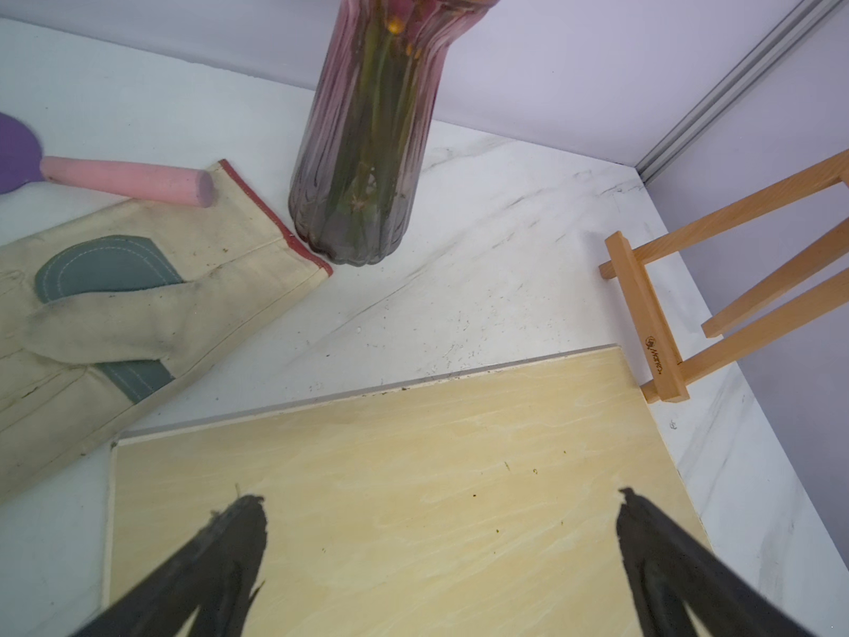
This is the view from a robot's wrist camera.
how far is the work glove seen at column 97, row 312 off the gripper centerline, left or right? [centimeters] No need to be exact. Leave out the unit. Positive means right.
-21
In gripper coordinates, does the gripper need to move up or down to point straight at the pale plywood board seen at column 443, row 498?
down
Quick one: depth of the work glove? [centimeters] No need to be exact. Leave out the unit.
22
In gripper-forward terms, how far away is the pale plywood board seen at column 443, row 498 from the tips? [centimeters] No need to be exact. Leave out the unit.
12
